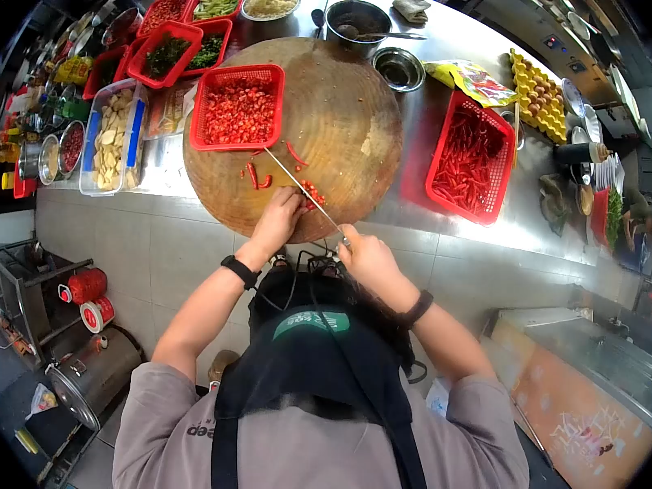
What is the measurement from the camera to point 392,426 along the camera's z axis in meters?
0.188

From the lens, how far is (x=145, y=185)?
535mm

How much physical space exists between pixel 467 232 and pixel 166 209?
153.6 cm

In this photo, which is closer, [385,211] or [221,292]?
[221,292]

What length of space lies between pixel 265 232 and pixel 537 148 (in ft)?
3.073

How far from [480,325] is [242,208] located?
1.965m

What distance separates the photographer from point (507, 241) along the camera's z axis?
637 millimetres

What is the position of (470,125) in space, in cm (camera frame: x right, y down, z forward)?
(36.4, -30.3, 50.7)

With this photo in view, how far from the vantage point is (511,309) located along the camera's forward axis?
5.131 feet

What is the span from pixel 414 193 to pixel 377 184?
0.207 m

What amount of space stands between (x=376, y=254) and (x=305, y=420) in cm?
26.9

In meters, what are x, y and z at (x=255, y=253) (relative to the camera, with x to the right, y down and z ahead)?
(-0.121, 0.015, 0.419)

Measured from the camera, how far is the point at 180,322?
1.016 feet

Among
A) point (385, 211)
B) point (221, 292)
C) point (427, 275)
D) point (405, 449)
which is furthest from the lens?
point (427, 275)

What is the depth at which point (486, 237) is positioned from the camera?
0.620 meters

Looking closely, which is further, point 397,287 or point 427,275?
point 427,275

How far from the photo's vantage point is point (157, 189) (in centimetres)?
53.7

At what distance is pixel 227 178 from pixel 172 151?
23.0 cm

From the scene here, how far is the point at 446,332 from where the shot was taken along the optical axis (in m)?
0.333

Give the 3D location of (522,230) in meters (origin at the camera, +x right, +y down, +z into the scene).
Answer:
(0.650, -0.046, 0.643)

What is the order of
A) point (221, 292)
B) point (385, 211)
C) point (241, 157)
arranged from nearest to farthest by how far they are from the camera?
1. point (221, 292)
2. point (241, 157)
3. point (385, 211)

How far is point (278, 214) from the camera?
419 millimetres
